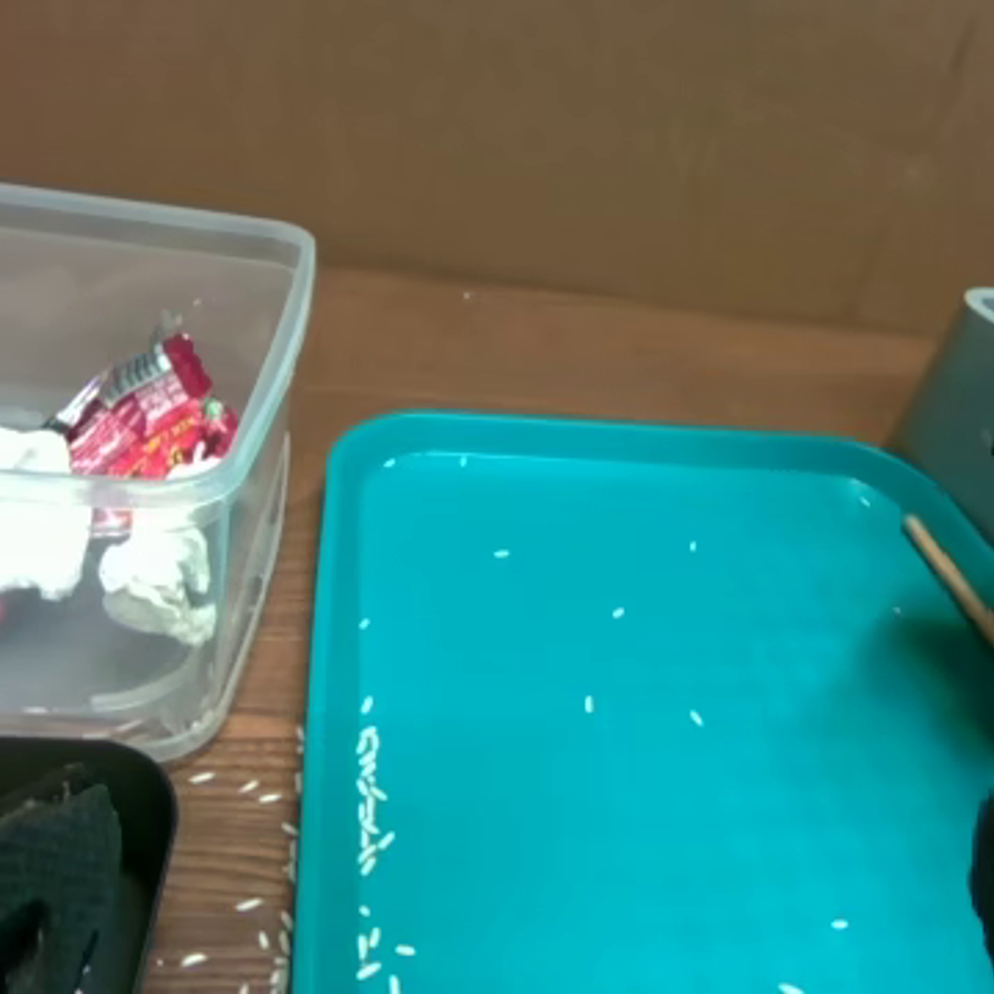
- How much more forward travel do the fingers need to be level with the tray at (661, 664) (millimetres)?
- 206 millimetres
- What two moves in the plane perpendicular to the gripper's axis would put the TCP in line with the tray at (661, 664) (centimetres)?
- 4.2 centimetres right, 13.2 centimetres down
